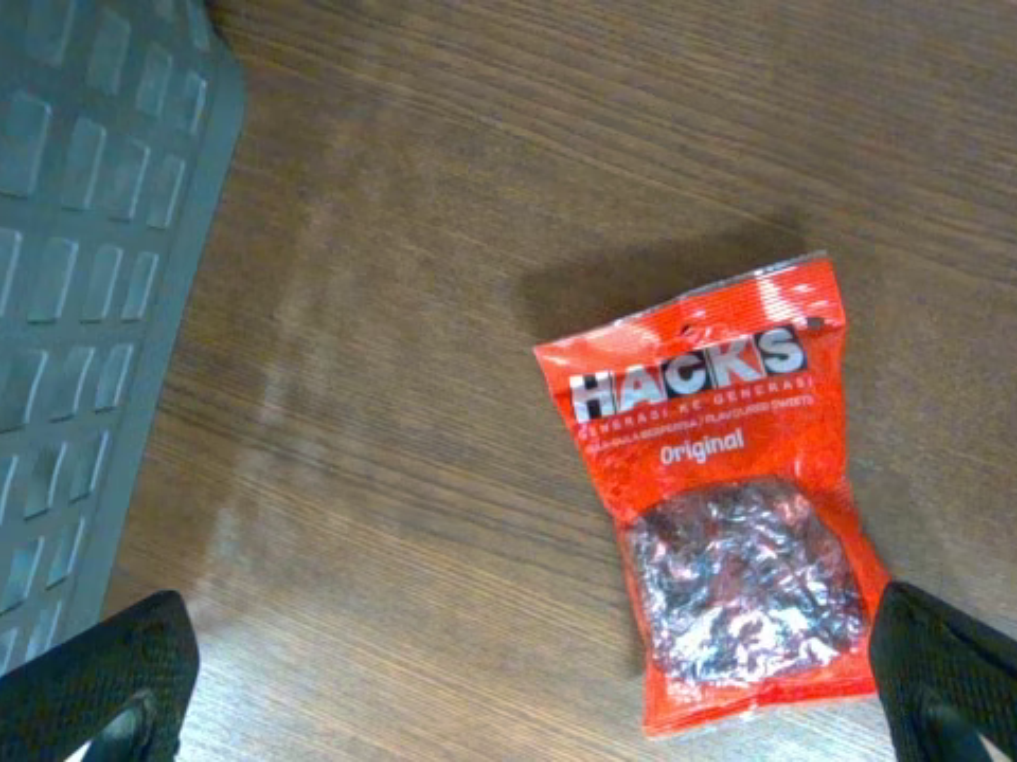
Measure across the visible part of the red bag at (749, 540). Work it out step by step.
Physical size ≈ 15.7 cm
Edges: (680, 299), (796, 700)
Apparent size = √((796 - 680)² + (700 - 299)²) = 417 px
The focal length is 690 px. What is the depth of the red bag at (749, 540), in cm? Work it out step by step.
Distance from the camera = focal length × physical size / apparent size = 690 × 15.7 / 417 = 26.0 cm
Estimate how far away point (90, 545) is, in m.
0.29
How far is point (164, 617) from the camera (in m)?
0.09
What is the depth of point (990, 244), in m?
0.27
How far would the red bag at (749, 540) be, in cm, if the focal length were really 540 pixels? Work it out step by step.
Distance from the camera = focal length × physical size / apparent size = 540 × 15.7 / 417 = 20.3 cm
